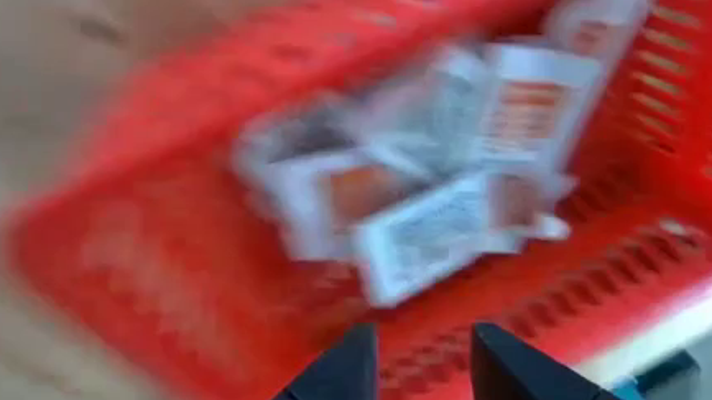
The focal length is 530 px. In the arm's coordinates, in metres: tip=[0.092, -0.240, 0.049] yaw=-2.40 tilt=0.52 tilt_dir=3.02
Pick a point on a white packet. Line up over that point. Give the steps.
White packet: pixel (420, 241)
Going straight down, the gripper lands at: (355, 210)
Offset right in the picture ≈ 0.018 m
Offset up in the picture ≈ -0.013 m
Picture right, in the arm's axes = (cos(yaw), sin(yaw)) = (cos(-2.40), sin(-2.40)) = (-0.737, -0.675)
Picture up, in the arm's axes = (-sin(yaw), cos(yaw)) = (0.675, -0.737)
Move = offset right * picture right + offset up * picture up = 0.018 * (-0.737, -0.675) + (-0.013) * (0.675, -0.737) = (-0.022, -0.003) m
New position = tip + move = (0.092, -0.240) + (-0.022, -0.003) = (0.070, -0.243) m
Distance to move = sqrt((-0.022)^2 + (-0.003)^2) = 0.022 m
Lined up to begin with (within 0.02 m)? 0.022 >= 0.02, so no
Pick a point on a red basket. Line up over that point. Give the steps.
Red basket: pixel (189, 242)
Going straight down, the gripper lands at: (355, 210)
Offset right in the picture ≈ -0.043 m
Offset up in the picture ≈ -0.007 m
Picture right, in the arm's axes = (cos(yaw), sin(yaw)) = (cos(-2.40), sin(-2.40)) = (-0.737, -0.675)
Picture up, in the arm's axes = (-sin(yaw), cos(yaw)) = (0.675, -0.737)
Move = offset right * picture right + offset up * picture up = -0.043 * (-0.737, -0.675) + (-0.007) * (0.675, -0.737) = (0.027, 0.034) m
New position = tip + move = (0.092, -0.240) + (0.027, 0.034) = (0.119, -0.206) m
Distance to move = sqrt(0.027^2 + 0.034^2) = 0.043 m
Lined up to begin with (within 0.02 m)? 0.043 >= 0.02, so no
